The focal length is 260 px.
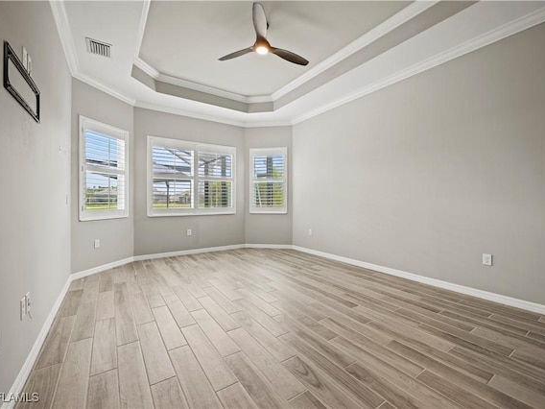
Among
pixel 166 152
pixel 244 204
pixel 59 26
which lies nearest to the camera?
pixel 59 26

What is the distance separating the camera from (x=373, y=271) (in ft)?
12.9

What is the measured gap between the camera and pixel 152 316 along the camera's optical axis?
248 centimetres

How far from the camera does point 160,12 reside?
2.83 metres

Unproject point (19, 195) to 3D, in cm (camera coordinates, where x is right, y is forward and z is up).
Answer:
(-154, 166, 6)

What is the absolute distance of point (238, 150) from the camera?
5.81 meters

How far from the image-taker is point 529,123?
8.10 feet

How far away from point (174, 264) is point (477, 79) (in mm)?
4772

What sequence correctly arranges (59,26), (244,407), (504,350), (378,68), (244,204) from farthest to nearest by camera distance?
(244,204) > (378,68) > (59,26) > (504,350) > (244,407)

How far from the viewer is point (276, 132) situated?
226 inches

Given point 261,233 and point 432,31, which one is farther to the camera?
point 261,233

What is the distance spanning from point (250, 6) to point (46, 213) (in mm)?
2746

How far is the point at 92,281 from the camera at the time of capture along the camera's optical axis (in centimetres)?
350

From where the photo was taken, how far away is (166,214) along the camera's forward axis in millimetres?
4967

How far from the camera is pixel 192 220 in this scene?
17.3 ft

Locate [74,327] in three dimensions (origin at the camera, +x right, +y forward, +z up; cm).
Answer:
(-166, 227, -103)

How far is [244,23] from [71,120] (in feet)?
8.27

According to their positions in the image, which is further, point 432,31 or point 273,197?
point 273,197

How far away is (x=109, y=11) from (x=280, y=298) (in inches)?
128

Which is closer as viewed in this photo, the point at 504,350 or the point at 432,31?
the point at 504,350

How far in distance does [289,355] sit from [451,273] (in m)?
2.38

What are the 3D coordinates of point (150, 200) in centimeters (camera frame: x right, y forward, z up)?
(-219, 482, 8)

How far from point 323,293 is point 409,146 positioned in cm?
225
